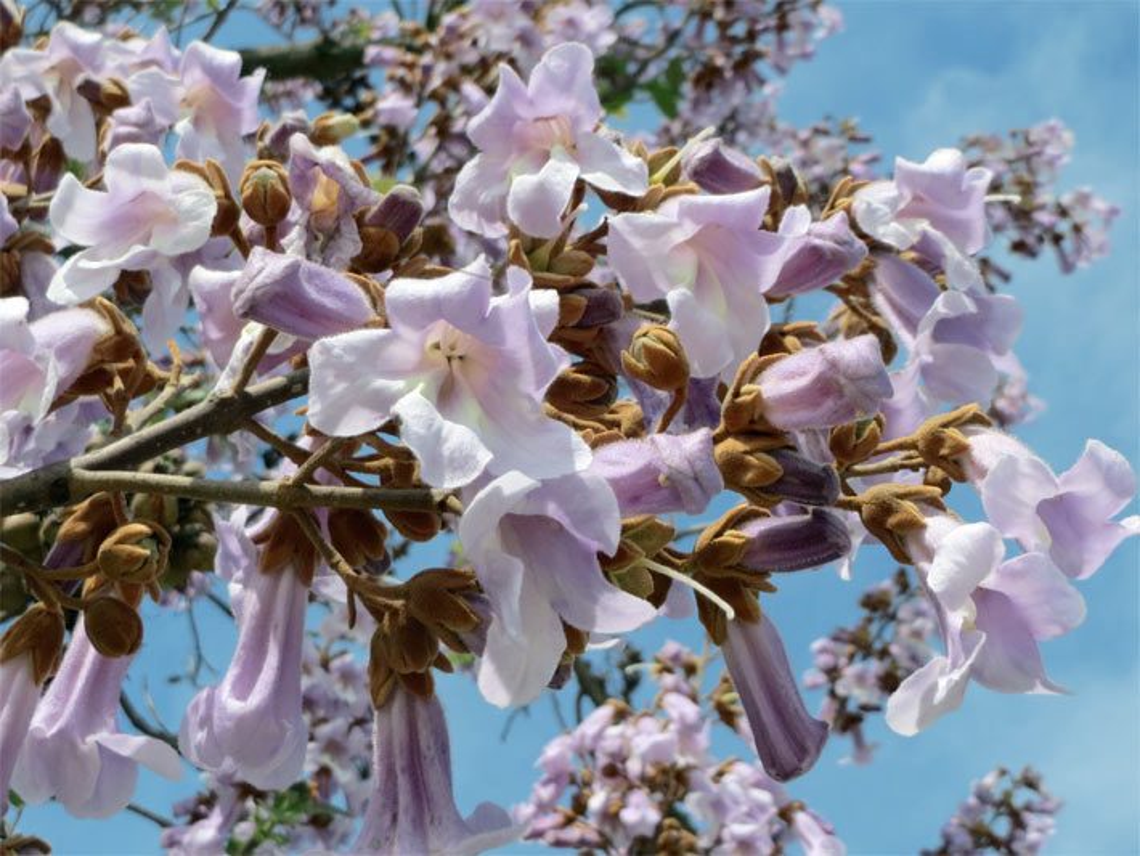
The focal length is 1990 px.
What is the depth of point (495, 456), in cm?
34.6
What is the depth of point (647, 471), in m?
0.356
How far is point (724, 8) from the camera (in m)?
1.347
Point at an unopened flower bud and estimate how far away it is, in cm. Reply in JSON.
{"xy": [299, 296], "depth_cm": 36.9}
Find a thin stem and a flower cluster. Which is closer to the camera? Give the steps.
Thin stem: at (254, 492), depth: about 39.1 cm
Flower cluster: at (663, 781), depth: about 97.9 cm
Comparison: 39.1 < 97.9
Closer: thin stem
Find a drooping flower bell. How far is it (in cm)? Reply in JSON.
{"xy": [256, 673], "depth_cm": 41.6}
